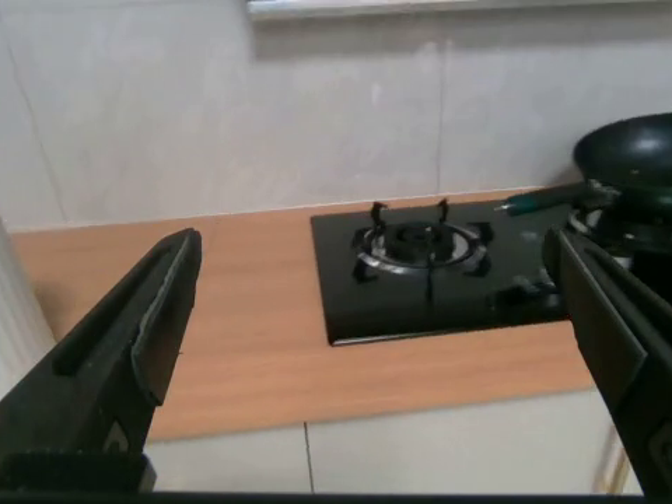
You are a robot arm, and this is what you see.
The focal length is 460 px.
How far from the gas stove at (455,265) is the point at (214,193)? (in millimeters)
Looks like 555 mm.
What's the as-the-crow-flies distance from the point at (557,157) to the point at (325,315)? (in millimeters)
My estimate is 776 mm.
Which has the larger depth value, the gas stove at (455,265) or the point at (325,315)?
The gas stove at (455,265), I'd say.
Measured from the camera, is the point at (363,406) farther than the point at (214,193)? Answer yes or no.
no
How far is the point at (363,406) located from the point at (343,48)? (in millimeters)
Straight line: 697 mm.
